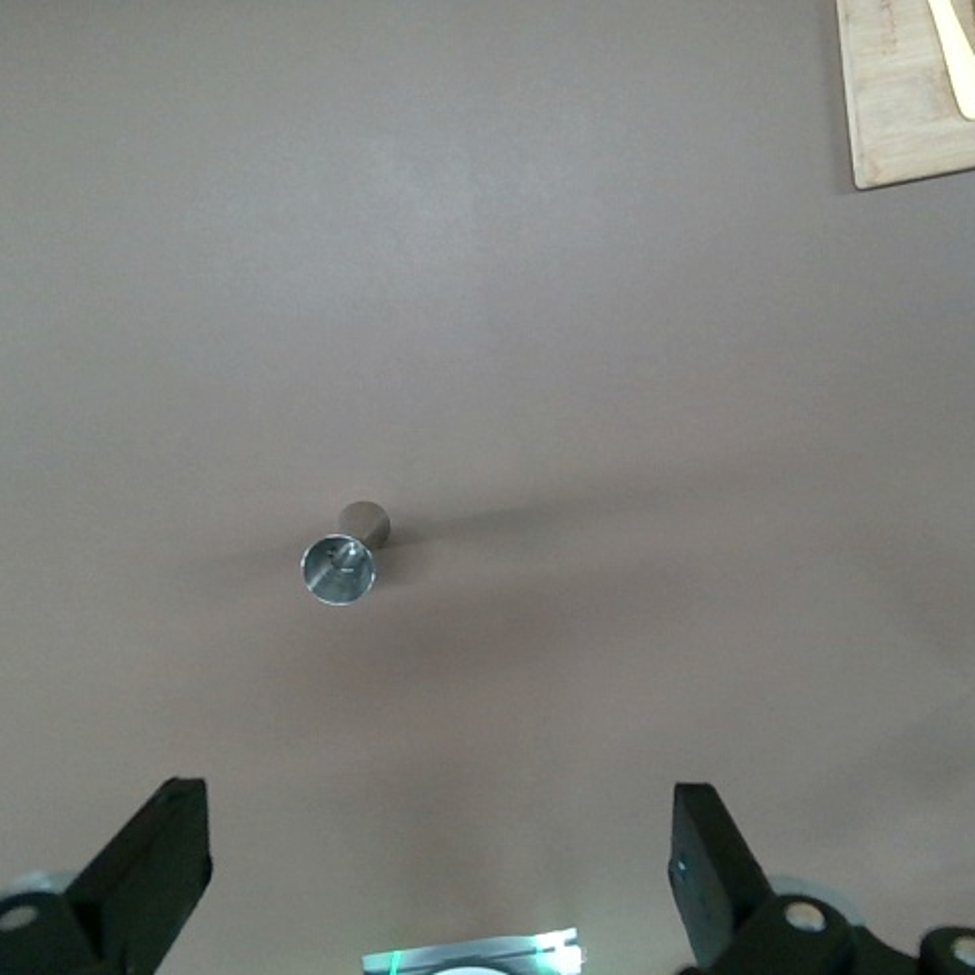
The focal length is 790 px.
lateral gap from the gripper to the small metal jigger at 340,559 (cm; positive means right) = -9.2
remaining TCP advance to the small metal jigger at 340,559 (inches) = 14.0
